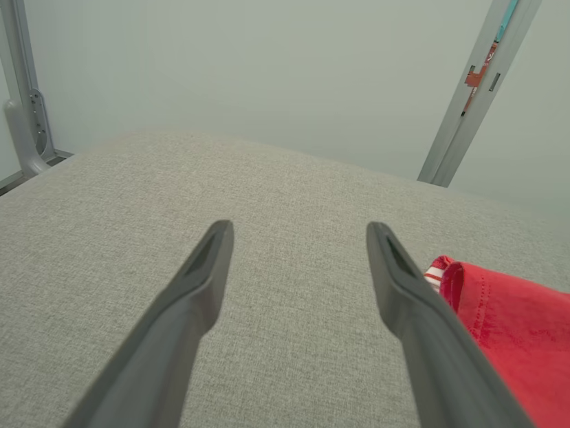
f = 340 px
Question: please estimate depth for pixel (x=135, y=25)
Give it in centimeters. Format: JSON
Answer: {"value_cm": 71.9}

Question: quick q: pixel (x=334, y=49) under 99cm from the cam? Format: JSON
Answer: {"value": true}

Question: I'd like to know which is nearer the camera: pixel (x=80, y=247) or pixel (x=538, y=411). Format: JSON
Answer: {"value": "pixel (x=538, y=411)"}

